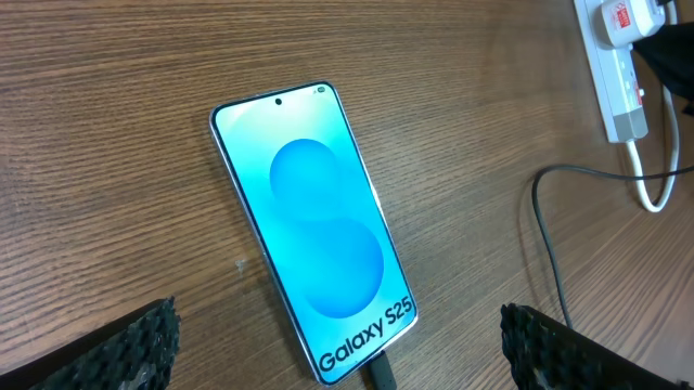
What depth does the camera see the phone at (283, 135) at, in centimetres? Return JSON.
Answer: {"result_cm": 17.2}
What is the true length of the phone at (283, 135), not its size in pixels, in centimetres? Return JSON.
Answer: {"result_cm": 14.5}
